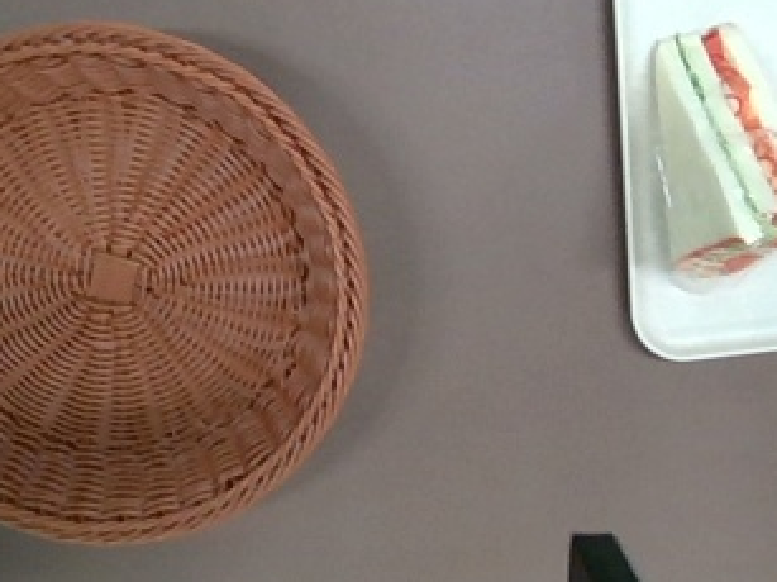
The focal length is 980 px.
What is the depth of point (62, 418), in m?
0.59
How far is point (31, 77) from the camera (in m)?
0.53
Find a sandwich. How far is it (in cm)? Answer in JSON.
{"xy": [740, 201], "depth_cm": 50.8}
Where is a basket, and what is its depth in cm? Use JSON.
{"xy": [97, 259], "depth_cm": 57.4}
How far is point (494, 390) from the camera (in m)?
0.62
